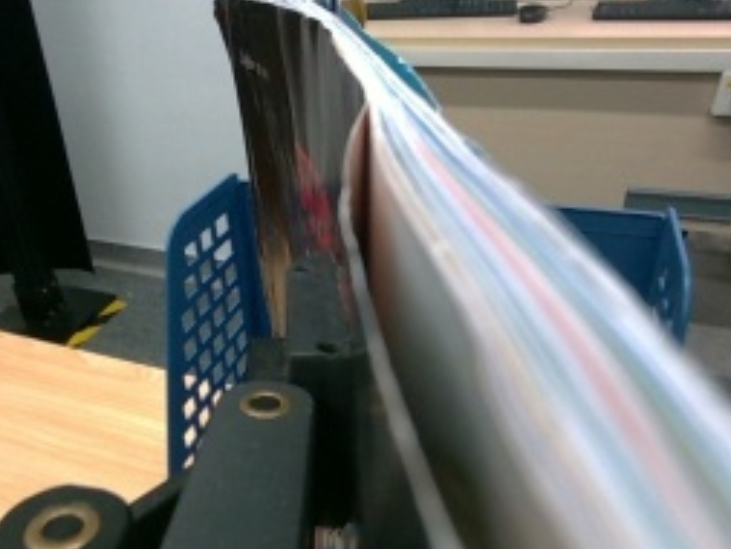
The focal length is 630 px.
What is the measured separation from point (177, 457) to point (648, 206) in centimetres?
129.6

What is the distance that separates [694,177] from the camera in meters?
1.361

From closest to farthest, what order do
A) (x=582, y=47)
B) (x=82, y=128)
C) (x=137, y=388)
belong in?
(x=137, y=388)
(x=582, y=47)
(x=82, y=128)

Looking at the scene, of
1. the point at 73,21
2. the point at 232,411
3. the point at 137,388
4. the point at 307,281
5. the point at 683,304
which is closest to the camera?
the point at 232,411

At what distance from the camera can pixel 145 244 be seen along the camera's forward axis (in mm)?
1948

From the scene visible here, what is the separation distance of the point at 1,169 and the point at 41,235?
0.749 feet

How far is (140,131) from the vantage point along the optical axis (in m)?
1.725

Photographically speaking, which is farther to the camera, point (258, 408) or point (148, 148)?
point (148, 148)

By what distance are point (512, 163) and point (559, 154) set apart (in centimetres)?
10.0

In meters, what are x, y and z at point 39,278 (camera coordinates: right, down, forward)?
(-0.925, 0.013, 1.685)

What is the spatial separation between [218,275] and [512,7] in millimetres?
1377

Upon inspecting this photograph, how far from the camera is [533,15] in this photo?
1429 millimetres

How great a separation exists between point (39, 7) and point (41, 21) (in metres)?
0.038

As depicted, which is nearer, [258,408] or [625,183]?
[258,408]

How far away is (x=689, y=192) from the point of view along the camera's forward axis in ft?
4.515

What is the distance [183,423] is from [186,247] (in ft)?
0.357

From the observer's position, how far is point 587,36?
51.57 inches

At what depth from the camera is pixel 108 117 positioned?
173.0cm

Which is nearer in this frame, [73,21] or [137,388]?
[137,388]

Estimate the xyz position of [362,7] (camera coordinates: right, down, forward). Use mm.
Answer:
(-11, -707, 1650)

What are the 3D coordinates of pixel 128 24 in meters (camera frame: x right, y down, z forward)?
(-0.619, -0.655, 1.567)

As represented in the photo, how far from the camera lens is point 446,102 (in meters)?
1.439

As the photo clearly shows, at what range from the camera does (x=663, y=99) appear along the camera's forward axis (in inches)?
51.09
